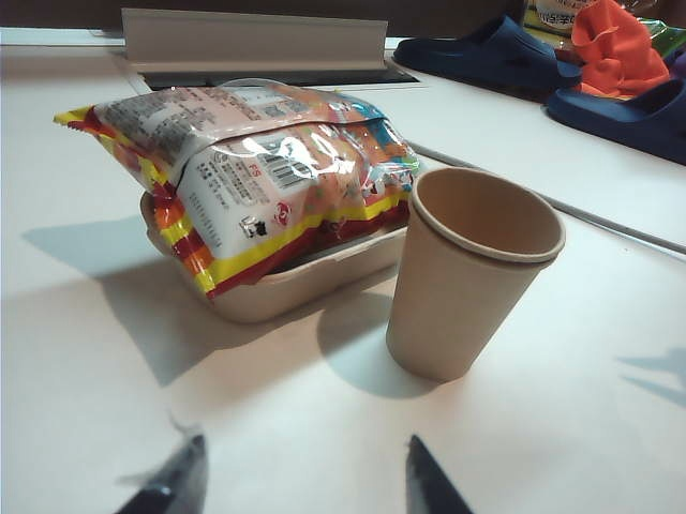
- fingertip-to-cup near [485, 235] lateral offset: Right by 82 mm.
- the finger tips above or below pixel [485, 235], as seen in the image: Below.
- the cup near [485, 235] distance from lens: 272 mm.
